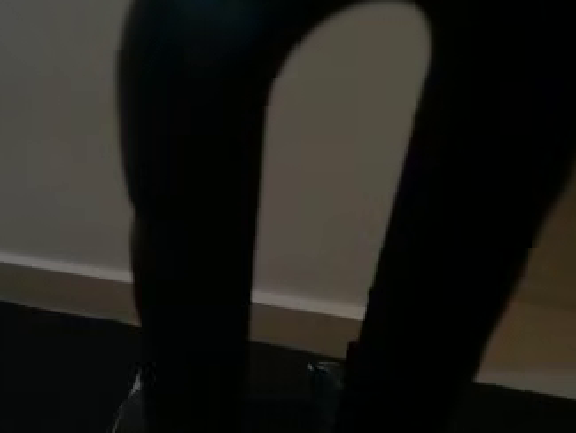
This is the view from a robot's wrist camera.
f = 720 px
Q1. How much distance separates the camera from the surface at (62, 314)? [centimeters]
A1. 93

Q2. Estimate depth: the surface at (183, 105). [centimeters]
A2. 6

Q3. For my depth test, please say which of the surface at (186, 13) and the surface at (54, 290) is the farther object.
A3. surface at (54, 290)

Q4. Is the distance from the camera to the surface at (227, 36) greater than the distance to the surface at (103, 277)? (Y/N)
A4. N.

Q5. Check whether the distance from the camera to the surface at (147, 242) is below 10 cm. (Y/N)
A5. Y.

